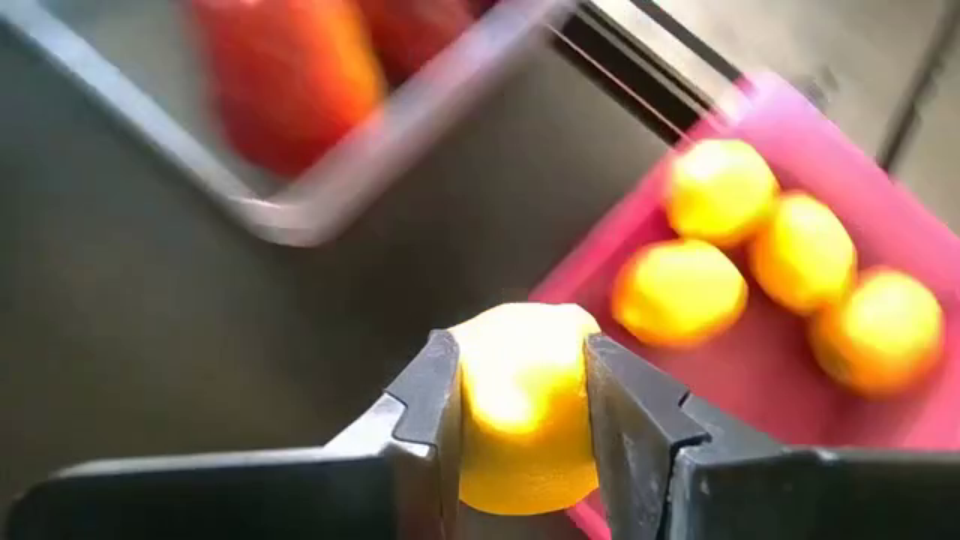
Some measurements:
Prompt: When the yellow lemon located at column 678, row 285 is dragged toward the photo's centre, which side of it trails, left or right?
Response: right

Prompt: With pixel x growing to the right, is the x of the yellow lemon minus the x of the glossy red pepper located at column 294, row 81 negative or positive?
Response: positive

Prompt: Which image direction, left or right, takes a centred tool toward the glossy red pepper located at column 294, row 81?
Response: left

